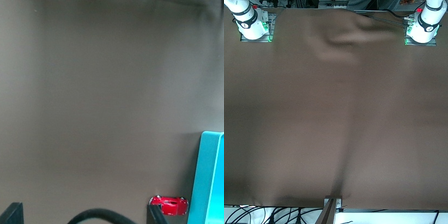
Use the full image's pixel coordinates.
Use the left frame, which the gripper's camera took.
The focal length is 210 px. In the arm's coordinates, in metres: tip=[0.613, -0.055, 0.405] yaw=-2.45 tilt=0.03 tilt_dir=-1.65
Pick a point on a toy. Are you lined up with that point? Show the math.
Toy: pixel (170, 206)
Spot straight below the gripper: (91, 142)
Gap right in the picture ≈ 0.196 m
Gap up in the picture ≈ -0.163 m
Picture right, in the arm's axes = (cos(yaw), sin(yaw)) = (cos(-2.45), sin(-2.45)) = (-0.770, -0.638)
Picture up, in the arm's axes = (-sin(yaw), cos(yaw)) = (0.638, -0.770)
Move = gap right × picture right + gap up × picture up = 0.196 × (-0.770, -0.638) + (-0.163) × (0.638, -0.770) = (-0.255, 0.000) m
New position = tip + move = (0.613, -0.055) + (-0.255, 0.000) = (0.358, -0.055) m
Distance to move = √((-0.255)² + 0.000²) = 0.255 m
Lined up (within 0.02 m)? 0.255 ≥ 0.02, so no
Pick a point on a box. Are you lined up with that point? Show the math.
Box: pixel (208, 185)
Spot straight below the gripper: (91, 142)
Gap right in the picture ≈ 0.258 m
Gap up in the picture ≈ -0.089 m
Picture right, in the arm's axes = (cos(yaw), sin(yaw)) = (cos(-2.45), sin(-2.45)) = (-0.770, -0.638)
Picture up, in the arm's axes = (-sin(yaw), cos(yaw)) = (0.638, -0.770)
Move = gap right × picture right + gap up × picture up = 0.258 × (-0.770, -0.638) + (-0.089) × (0.638, -0.770) = (-0.255, -0.096) m
New position = tip + move = (0.613, -0.055) + (-0.255, -0.096) = (0.358, -0.151) m
Distance to move = √((-0.255)² + (-0.096)²) = 0.272 m
Lined up (within 0.02 m)? 0.272 ≥ 0.02, so no
